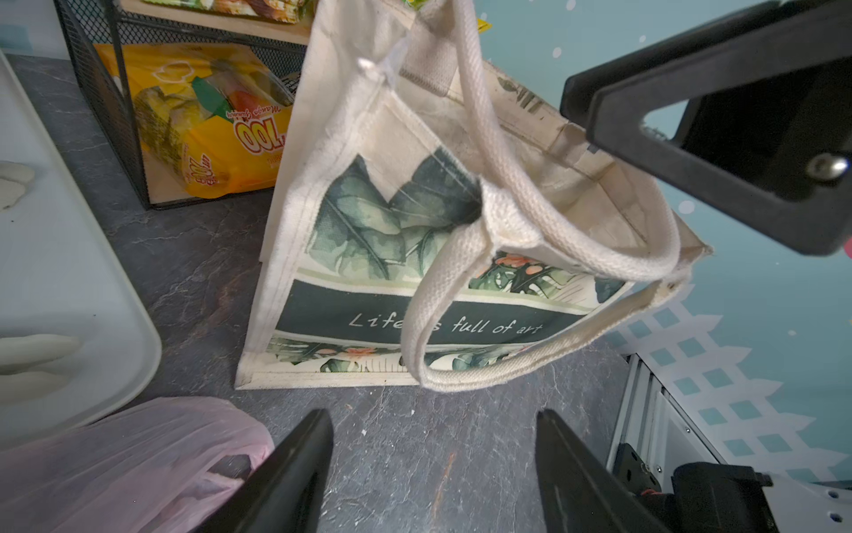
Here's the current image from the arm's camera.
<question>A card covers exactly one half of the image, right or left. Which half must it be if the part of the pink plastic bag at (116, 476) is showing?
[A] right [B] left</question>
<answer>A</answer>
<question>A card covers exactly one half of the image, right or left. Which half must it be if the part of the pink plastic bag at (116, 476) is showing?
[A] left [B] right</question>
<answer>B</answer>
